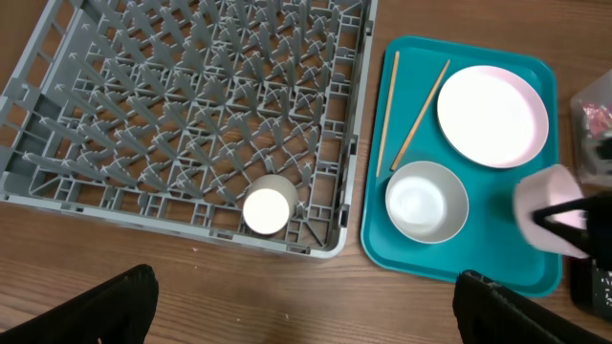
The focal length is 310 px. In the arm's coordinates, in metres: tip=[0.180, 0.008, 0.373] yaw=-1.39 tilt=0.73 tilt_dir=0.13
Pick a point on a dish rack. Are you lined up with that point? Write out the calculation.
Dish rack: pixel (182, 206)
Spot straight below the gripper: (293, 265)
Error right in the image: about -0.172 m
Error up in the image: about 0.084 m
Image right, in the arm's axes = (cos(yaw), sin(yaw)) = (cos(-1.39), sin(-1.39)) = (0.180, -0.984)
Image up, in the arm's axes = (-sin(yaw), cos(yaw)) = (0.984, 0.180)
Move = error right * image right + error up * image up = -0.172 * (0.180, -0.984) + 0.084 * (0.984, 0.180) = (0.052, 0.184) m
New position = tip + move = (0.180, 0.008) + (0.052, 0.184) = (0.232, 0.192) m
Length of the move = sqrt(0.052^2 + 0.184^2) = 0.191 m
Lined up (within 0.02 m)? 0.191 >= 0.02, so no
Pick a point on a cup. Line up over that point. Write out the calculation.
Cup: pixel (268, 210)
Spot straight below the gripper: (293, 265)
Error right in the image: about -0.033 m
Error up in the image: about 0.065 m
Image right, in the arm's axes = (cos(yaw), sin(yaw)) = (cos(-1.39), sin(-1.39)) = (0.180, -0.984)
Image up, in the arm's axes = (-sin(yaw), cos(yaw)) = (0.984, 0.180)
Move = error right * image right + error up * image up = -0.033 * (0.180, -0.984) + 0.065 * (0.984, 0.180) = (0.058, 0.044) m
New position = tip + move = (0.180, 0.008) + (0.058, 0.044) = (0.238, 0.052) m
Length of the move = sqrt(0.058^2 + 0.044^2) = 0.073 m
Lined up to begin with (within 0.02 m)? 0.073 >= 0.02, so no
